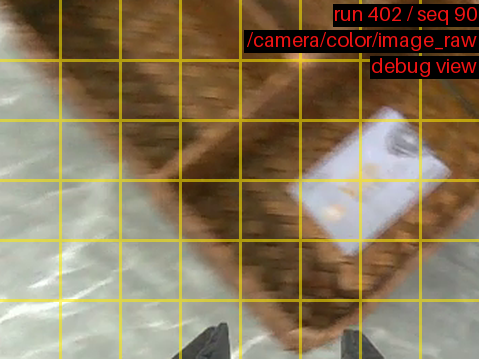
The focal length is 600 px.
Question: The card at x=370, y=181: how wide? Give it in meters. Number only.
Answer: 0.056

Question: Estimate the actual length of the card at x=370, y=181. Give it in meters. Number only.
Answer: 0.084

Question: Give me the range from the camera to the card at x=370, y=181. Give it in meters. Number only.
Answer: 0.364

